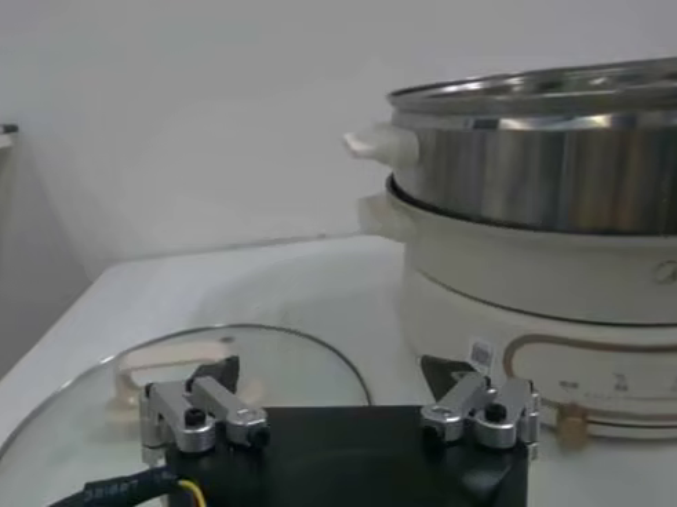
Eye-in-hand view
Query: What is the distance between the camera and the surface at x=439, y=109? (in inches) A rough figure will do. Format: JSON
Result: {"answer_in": 11}
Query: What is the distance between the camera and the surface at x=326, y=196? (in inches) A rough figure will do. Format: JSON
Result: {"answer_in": 27}
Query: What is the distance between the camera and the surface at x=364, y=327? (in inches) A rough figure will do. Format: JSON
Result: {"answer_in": 18}
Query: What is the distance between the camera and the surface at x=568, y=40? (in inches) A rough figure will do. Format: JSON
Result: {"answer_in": 25}
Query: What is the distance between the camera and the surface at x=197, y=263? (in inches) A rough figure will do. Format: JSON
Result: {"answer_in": 26}
